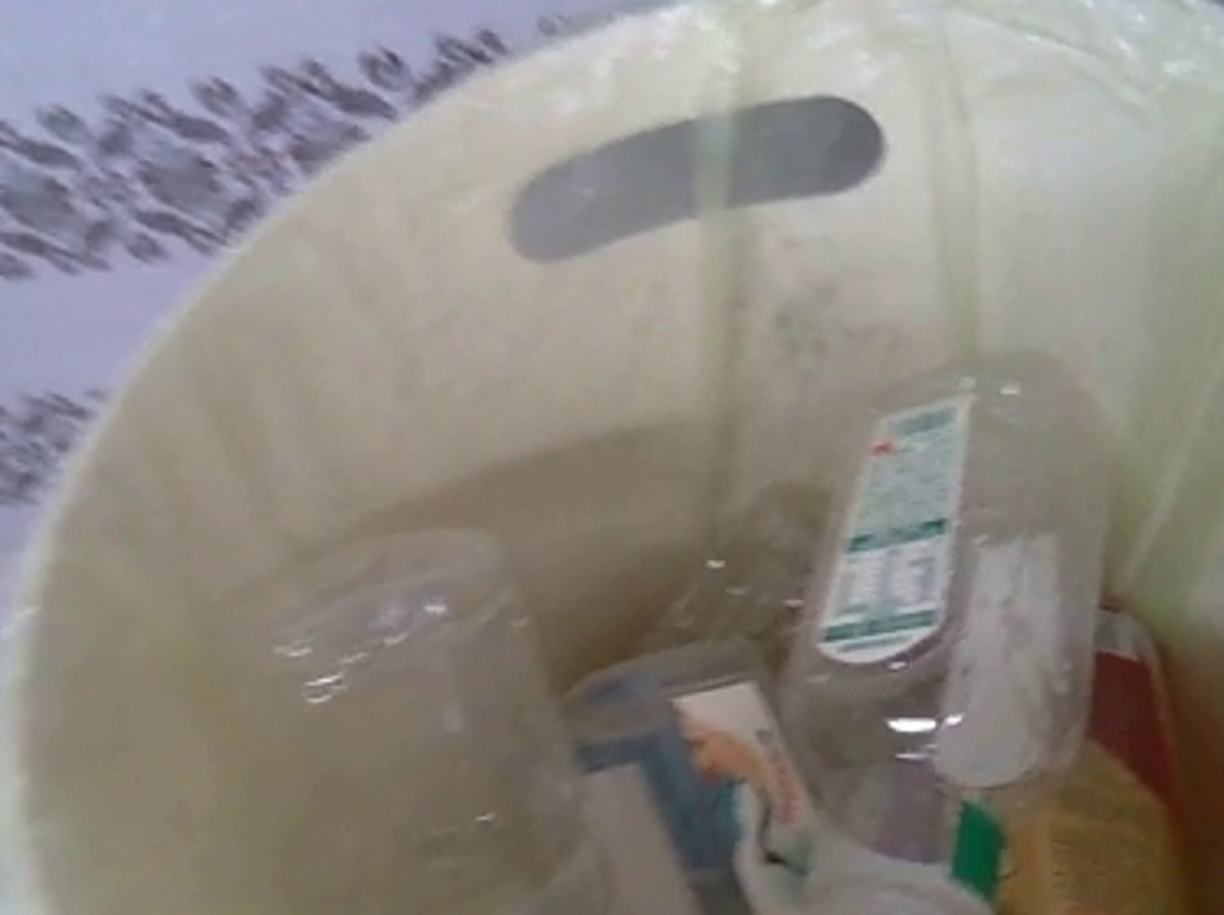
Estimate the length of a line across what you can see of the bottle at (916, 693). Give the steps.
Real size ≈ 6.9 cm
Endpoints: (792, 658), (1076, 739)
Size in the image = √((1076 - 792)² + (739 - 658)²) = 295 px
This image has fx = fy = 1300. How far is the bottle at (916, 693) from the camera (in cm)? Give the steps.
Depth = focal length × real size / size in the image = 1300 × 6.9 / 295 = 30.4 cm
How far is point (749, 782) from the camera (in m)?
0.30
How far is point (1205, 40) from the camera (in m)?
0.24
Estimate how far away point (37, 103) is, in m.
0.44
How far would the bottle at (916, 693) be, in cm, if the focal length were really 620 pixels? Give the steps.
Depth = focal length × real size / size in the image = 620 × 6.9 / 295 = 14.5 cm
